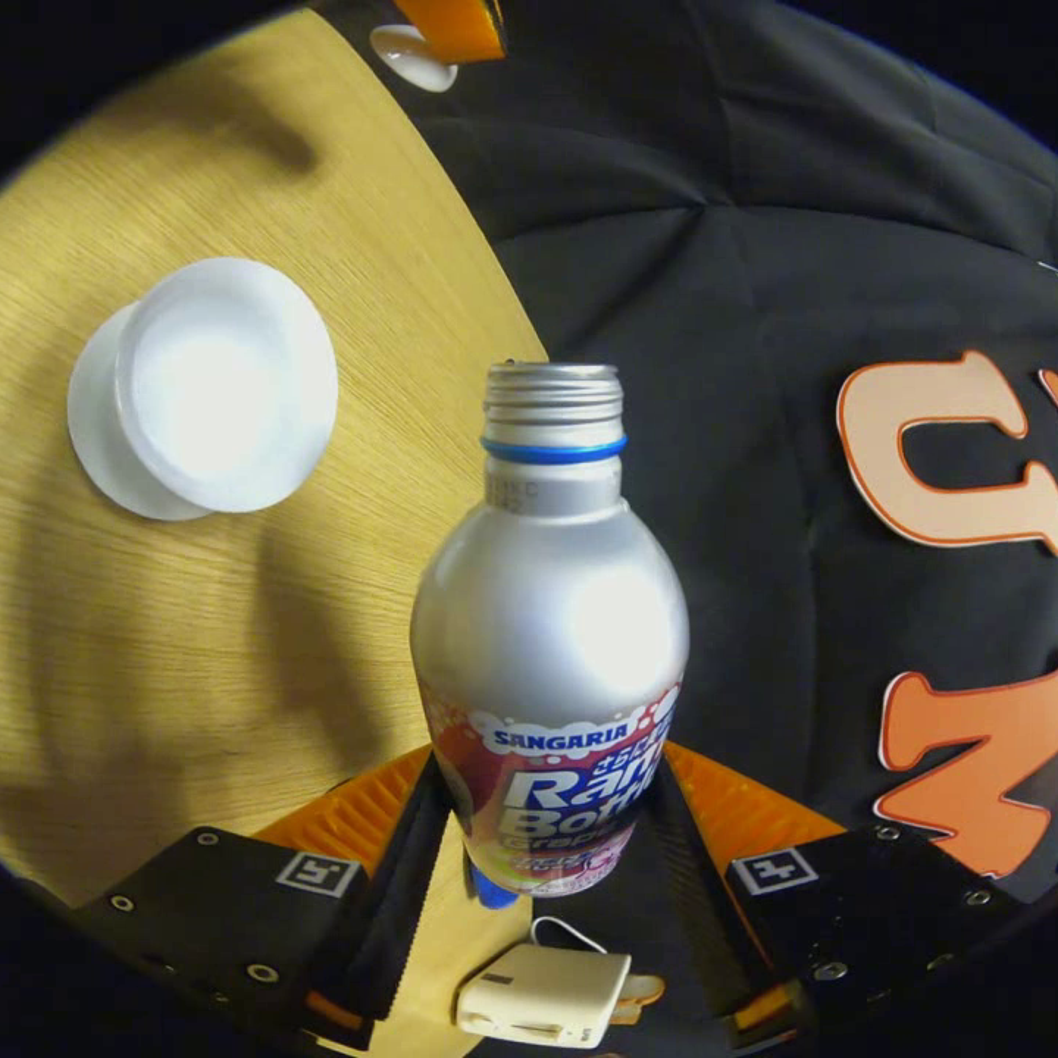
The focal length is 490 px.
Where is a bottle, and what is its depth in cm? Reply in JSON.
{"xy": [547, 604], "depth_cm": 8.4}
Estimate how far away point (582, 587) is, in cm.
8.5
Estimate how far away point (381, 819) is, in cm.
9.6
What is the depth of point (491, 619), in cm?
8.6
